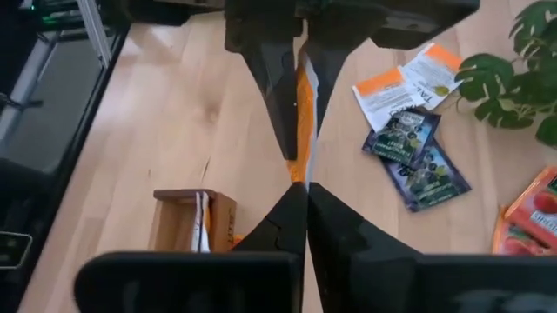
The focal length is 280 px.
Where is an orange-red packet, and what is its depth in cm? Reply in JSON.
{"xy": [533, 211], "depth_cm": 26.3}
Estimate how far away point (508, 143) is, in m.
0.297
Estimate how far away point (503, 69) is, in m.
0.263
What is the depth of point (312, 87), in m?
0.136
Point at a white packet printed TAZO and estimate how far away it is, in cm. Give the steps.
Location: (387, 95)
Edge pixels: (362, 110), (410, 81)
Size in pixels = √((410 - 362)² + (110 - 81)²) = 56 px
Actual size ≈ 6.7 cm
Distance from the camera = focal length × actual size / size in pixels = 280 × 6.7 / 56 = 33.5 cm
